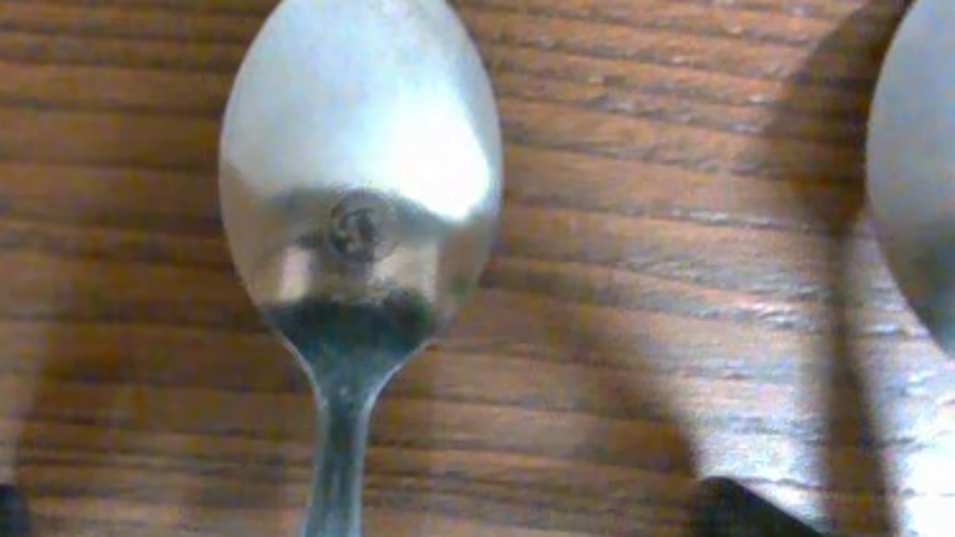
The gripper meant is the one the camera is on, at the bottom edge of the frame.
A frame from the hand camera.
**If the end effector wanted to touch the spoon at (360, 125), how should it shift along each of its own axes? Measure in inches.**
0.0 inches to the right, 1.8 inches up and 0.3 inches forward, gripper frame.

